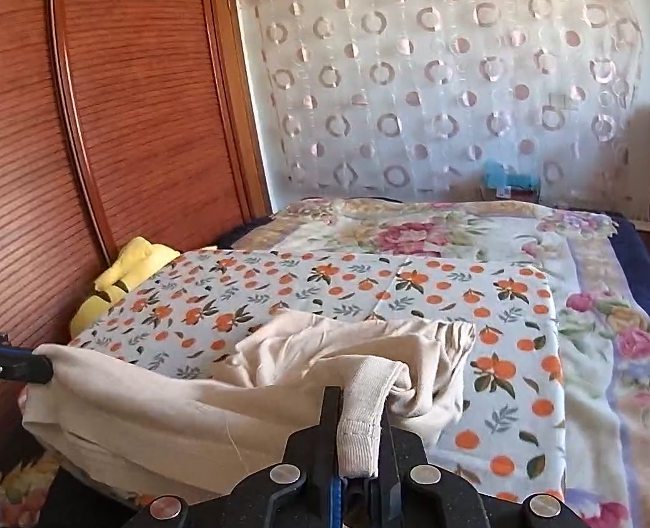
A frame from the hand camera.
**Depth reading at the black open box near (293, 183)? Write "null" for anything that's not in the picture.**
null

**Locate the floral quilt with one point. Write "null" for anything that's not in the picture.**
(638, 375)

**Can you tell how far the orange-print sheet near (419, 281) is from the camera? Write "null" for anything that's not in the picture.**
0.543 metres.

